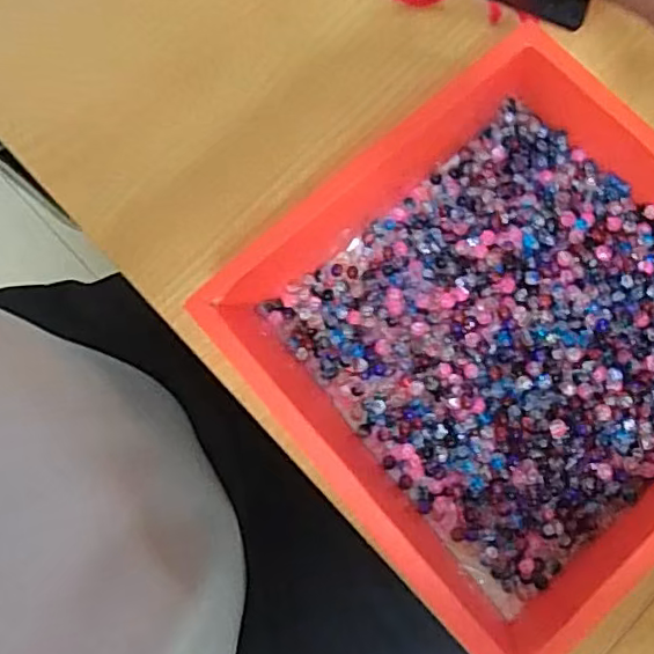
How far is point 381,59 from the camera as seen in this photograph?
41.2 cm

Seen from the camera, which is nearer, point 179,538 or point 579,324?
point 579,324

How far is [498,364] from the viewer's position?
34.4 centimetres

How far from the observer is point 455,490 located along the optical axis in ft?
1.131

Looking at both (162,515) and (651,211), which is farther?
(162,515)

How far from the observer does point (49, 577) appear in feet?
0.981

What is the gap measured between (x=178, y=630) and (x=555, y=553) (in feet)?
0.613

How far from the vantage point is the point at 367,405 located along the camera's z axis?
365 millimetres

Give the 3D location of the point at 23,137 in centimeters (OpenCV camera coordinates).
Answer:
(-18.3, -11.8, 44.0)

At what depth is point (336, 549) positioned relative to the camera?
465 millimetres

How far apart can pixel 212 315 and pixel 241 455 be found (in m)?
0.166

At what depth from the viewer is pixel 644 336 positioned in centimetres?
32.2

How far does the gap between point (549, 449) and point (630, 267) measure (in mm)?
105

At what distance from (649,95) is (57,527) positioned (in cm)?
39.3

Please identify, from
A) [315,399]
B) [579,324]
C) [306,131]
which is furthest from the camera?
[306,131]

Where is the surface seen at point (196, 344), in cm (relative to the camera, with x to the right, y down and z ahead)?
(-7.1, 0.9, 39.8)

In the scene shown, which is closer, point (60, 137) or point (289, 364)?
point (289, 364)

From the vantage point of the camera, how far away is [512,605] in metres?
0.335

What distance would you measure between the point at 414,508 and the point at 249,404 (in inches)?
4.22

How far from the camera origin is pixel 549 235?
35.0 centimetres

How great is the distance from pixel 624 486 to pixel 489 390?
83 millimetres

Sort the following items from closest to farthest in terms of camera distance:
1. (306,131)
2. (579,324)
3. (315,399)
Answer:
(579,324)
(315,399)
(306,131)

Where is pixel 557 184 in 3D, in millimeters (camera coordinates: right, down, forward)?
(132, -82, 362)
